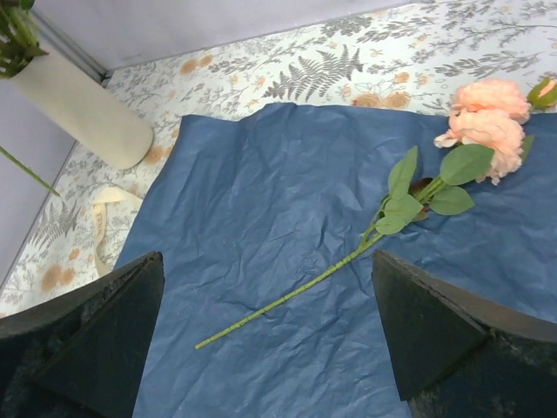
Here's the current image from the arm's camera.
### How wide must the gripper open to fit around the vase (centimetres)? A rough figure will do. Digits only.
9

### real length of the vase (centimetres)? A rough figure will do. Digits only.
21

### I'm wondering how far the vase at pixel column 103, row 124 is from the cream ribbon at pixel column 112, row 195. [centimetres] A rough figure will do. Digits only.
12

